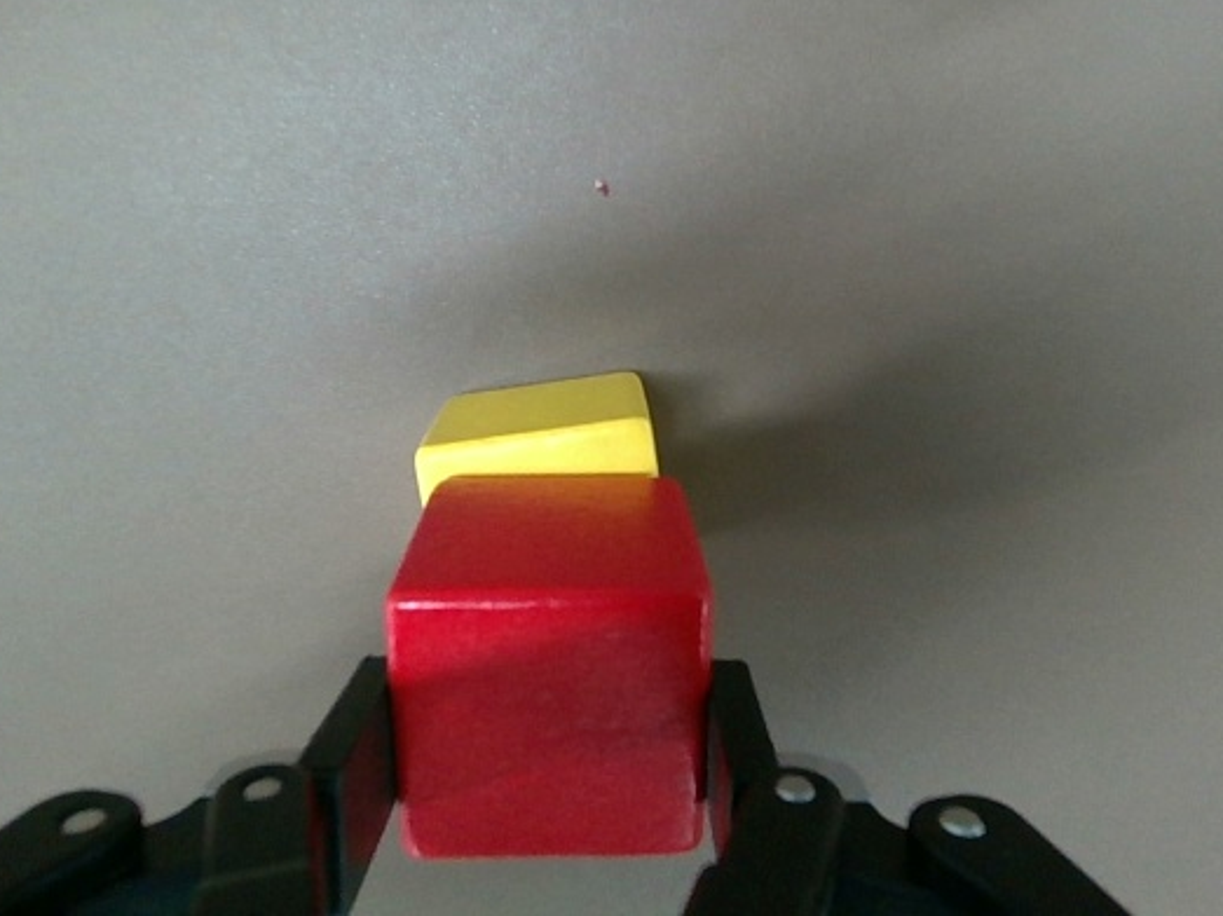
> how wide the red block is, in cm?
5 centimetres
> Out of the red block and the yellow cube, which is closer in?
the red block
